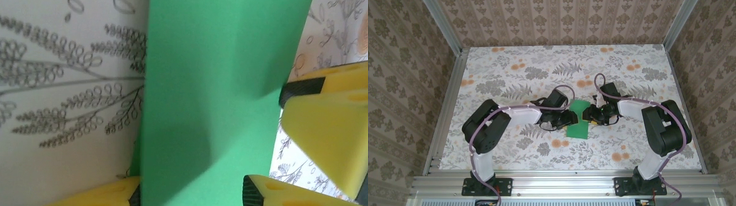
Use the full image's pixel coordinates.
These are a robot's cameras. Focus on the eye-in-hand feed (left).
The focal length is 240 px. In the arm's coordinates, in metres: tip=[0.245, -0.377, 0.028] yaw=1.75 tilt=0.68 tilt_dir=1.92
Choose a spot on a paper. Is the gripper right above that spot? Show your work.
Paper: at (227, 72)
Where the gripper would land: (182, 173)
Error right in the image ≈ 0.024 m
Error up in the image ≈ 0.039 m
Image right, in the arm's axes = (cos(yaw), sin(yaw)) = (cos(1.75), sin(1.75)) = (-0.178, 0.984)
Image up, in the arm's axes = (-sin(yaw), cos(yaw)) = (-0.984, -0.178)
Move = error right · image right + error up · image up = 0.024 · (-0.178, 0.984) + 0.039 · (-0.984, -0.178) = (-0.043, 0.017) m
New position = tip + move = (0.245, -0.377) + (-0.043, 0.017) = (0.202, -0.360) m
Length of the move = √((-0.043)² + 0.017²) = 0.046 m
Lined up (within 0.02 m)? 0.046 ≥ 0.02, so no
